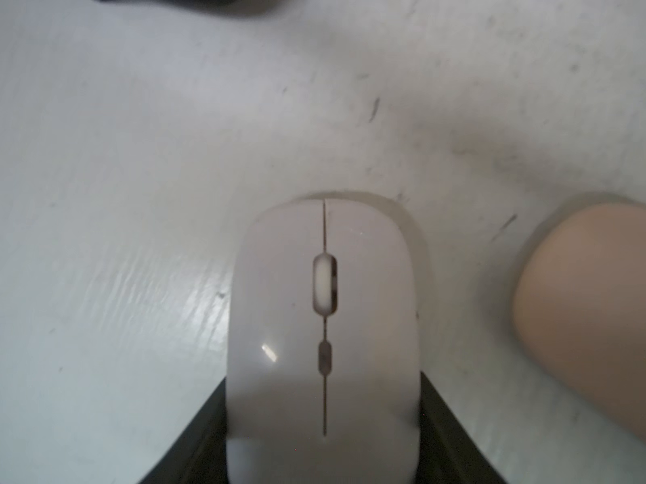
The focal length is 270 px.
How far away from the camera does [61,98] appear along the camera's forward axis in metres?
0.107

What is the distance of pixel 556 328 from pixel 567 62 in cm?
9.3

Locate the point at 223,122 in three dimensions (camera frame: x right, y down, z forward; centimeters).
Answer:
(-4.0, -4.5, 10.6)

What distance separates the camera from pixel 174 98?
10.6 cm

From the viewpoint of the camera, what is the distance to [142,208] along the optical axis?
0.106 meters

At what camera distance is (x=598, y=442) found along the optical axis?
106mm

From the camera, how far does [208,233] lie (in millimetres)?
105

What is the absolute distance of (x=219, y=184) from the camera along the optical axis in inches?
4.15

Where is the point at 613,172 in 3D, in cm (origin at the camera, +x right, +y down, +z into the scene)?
(10.8, -2.4, 10.6)

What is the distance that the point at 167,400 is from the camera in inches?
4.19

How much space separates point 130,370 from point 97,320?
23 millimetres

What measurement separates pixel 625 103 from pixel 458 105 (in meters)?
0.062

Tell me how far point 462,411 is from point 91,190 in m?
0.169

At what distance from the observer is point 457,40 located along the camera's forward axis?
0.107 m
